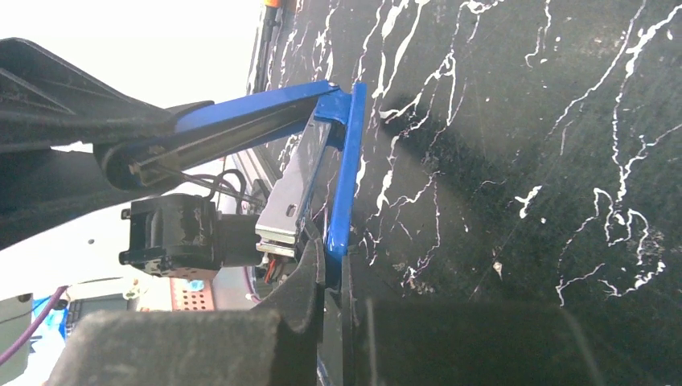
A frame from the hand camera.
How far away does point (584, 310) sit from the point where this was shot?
About 13.2 centimeters
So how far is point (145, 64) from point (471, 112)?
About 54.3 centimeters
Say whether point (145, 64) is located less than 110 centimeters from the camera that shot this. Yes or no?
Yes
